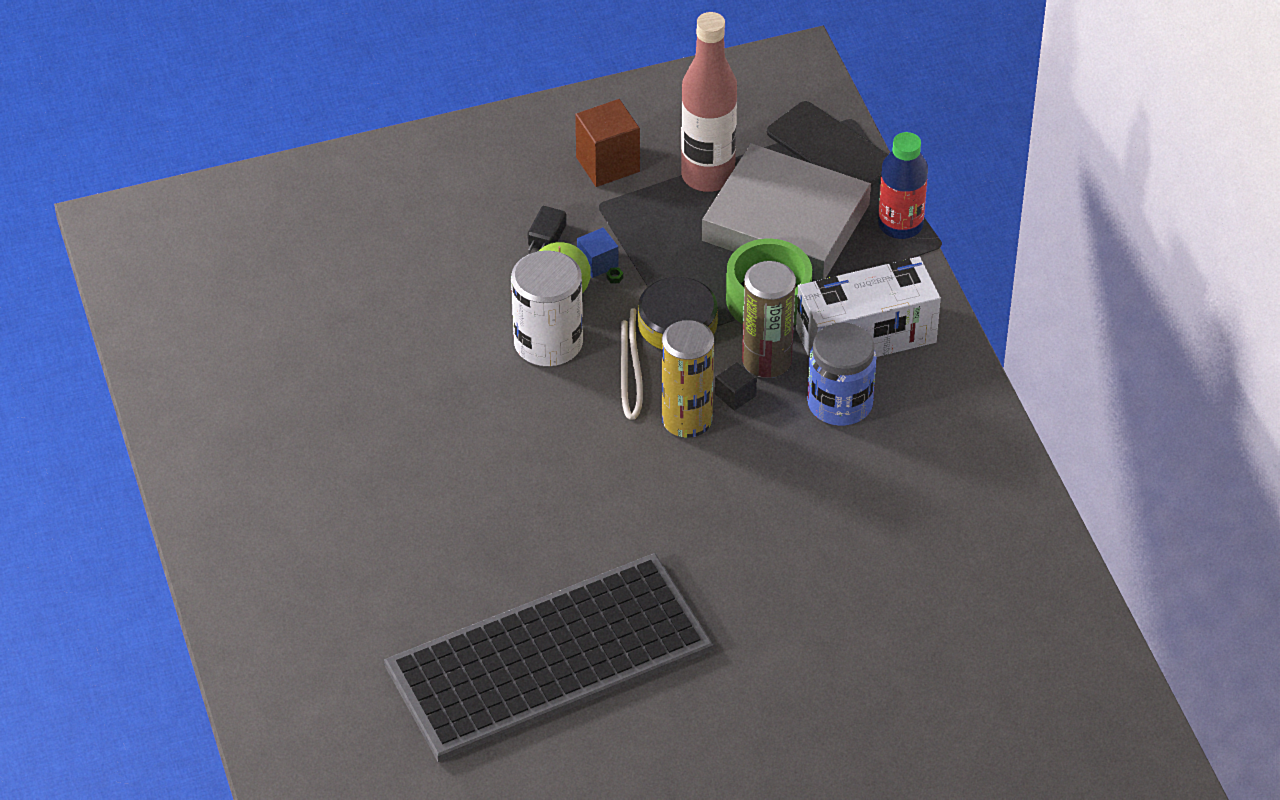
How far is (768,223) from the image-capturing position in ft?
12.620

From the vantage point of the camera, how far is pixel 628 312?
3813mm

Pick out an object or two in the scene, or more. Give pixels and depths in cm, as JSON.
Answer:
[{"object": "phone", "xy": [827, 143], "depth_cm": 396.3}]

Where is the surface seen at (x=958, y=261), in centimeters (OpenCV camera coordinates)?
(45.5, -19.8, 504.3)

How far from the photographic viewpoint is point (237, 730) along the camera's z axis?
11.347ft

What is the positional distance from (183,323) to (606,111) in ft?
1.720

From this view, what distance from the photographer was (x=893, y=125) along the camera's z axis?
5220 millimetres

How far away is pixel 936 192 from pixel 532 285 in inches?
61.05

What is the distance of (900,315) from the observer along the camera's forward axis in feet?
12.236

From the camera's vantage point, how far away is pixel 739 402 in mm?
3717

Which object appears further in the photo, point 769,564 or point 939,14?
point 939,14

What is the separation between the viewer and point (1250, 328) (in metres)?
3.838

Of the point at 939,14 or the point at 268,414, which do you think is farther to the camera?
the point at 939,14

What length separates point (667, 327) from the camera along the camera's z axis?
375.0cm

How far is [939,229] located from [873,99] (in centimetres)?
27.8

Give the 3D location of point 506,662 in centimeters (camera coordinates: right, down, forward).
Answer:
(-13.2, 26.0, 349.0)

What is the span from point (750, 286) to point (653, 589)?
0.342 meters

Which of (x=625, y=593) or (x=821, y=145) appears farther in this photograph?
(x=821, y=145)
